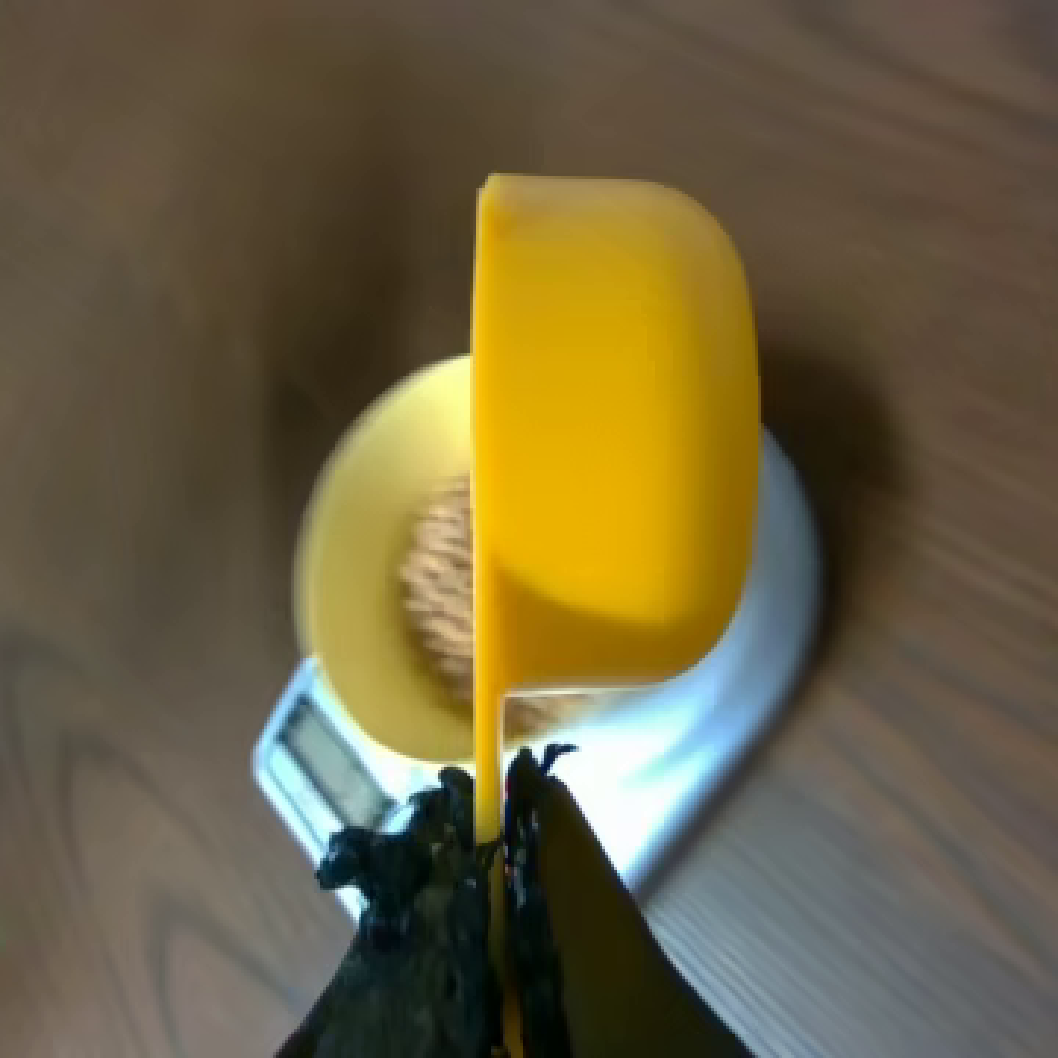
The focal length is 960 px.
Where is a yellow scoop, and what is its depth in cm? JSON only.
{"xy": [615, 427], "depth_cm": 9.3}
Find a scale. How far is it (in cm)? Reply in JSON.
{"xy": [662, 745], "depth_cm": 26.8}
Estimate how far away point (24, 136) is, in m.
0.70
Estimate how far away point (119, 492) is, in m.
0.52
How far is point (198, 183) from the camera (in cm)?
54.7
